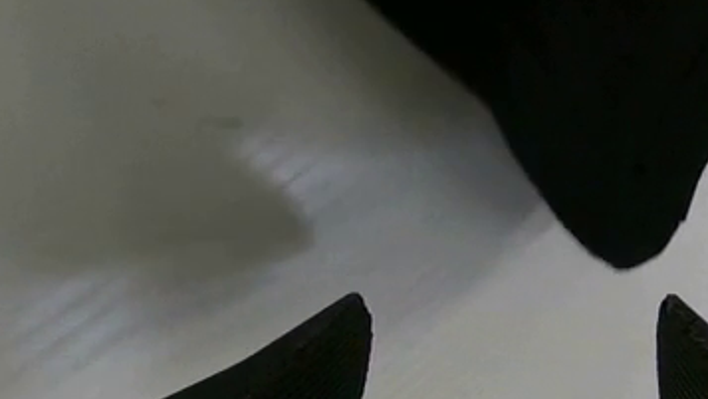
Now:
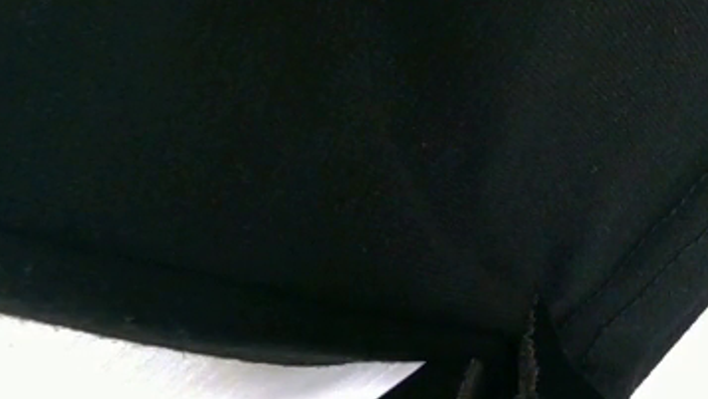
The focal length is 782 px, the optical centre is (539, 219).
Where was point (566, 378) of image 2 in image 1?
on the gripper
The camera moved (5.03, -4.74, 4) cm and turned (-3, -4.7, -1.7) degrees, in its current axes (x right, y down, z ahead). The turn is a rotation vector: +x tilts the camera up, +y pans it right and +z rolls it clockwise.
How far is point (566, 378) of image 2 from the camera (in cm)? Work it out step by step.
In image 1: it moves with the camera, so can't triangulate
Estimated depth ≈ 10.1 cm
